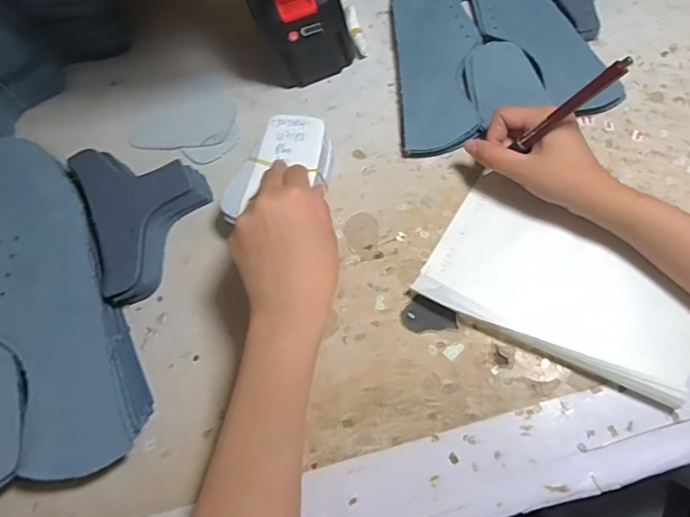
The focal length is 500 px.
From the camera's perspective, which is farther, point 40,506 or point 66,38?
point 66,38

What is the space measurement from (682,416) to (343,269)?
10.54 inches

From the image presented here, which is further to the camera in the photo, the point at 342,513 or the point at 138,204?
the point at 138,204

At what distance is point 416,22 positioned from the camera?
461 mm

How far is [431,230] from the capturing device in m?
0.410

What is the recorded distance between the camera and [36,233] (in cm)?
44.9

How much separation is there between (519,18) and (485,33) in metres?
0.036

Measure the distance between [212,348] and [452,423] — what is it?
0.636ft

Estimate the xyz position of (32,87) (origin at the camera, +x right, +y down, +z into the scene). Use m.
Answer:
(-0.307, -0.174, 0.532)

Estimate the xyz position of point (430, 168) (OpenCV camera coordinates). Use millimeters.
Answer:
(78, -80, 430)

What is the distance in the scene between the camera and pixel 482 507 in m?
0.342

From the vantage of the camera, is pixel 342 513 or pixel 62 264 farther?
pixel 62 264

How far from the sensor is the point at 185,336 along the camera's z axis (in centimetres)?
42.9

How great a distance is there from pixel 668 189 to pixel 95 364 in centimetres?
46.6

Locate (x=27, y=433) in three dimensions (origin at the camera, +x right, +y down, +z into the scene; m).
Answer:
(-0.213, 0.117, 0.396)

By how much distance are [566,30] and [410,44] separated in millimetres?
150

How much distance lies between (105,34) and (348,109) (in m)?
0.269

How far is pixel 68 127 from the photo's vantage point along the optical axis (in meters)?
0.521

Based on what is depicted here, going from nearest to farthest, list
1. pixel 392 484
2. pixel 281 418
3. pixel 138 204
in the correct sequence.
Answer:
pixel 281 418, pixel 392 484, pixel 138 204

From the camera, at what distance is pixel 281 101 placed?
0.484 meters

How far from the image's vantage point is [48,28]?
0.496 meters

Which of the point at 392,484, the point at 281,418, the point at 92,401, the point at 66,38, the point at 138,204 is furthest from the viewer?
the point at 66,38

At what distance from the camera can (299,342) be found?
327 mm
